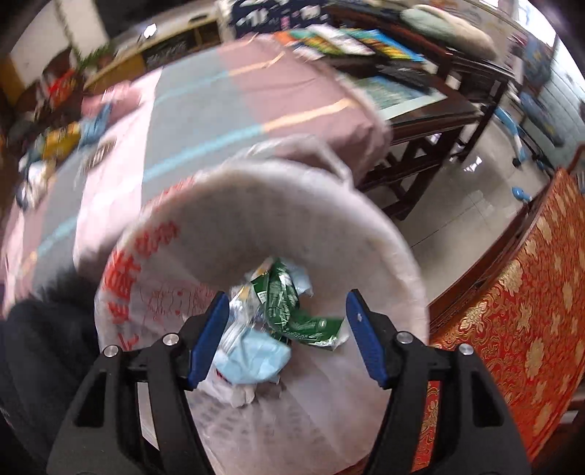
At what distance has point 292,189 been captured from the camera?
18.8 cm

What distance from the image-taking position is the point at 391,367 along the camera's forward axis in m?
0.063

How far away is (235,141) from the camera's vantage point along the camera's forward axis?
0.229 m

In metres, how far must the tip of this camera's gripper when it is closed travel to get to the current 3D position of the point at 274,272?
0.152

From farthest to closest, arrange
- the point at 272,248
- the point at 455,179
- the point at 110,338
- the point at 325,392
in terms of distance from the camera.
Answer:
the point at 455,179, the point at 272,248, the point at 325,392, the point at 110,338

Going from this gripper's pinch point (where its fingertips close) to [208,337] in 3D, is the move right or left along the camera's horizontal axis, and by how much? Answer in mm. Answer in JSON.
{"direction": "left", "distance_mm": 34}

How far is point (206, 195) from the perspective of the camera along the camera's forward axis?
0.652 ft

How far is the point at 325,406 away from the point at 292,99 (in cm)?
35.0

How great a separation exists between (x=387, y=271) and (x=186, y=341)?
5.69 inches

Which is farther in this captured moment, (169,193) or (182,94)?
(182,94)

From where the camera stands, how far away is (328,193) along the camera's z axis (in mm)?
177

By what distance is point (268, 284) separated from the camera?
271 millimetres

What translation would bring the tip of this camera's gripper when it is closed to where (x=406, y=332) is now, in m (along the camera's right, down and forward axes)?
(0.045, 0.001, -0.054)

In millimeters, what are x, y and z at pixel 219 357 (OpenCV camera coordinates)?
(-74, 128, 206)

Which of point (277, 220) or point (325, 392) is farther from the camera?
point (277, 220)

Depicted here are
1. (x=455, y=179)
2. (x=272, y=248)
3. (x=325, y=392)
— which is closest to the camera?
(x=325, y=392)

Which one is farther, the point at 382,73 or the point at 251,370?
the point at 382,73

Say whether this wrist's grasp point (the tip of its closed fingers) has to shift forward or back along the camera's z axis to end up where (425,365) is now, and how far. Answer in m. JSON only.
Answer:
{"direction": "back", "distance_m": 0.073}

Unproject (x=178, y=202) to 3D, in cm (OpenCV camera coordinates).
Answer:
(-10.5, -3.3, 19.2)

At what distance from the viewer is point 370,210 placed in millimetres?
170

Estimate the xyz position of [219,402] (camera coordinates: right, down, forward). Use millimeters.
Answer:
(-85, 198, 207)

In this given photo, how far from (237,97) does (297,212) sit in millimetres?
203

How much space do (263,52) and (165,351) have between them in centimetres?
51.4

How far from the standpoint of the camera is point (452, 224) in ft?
2.176

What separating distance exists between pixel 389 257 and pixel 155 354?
15.8 cm

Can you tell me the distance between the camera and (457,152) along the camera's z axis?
0.749 meters

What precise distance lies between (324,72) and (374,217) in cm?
25.0
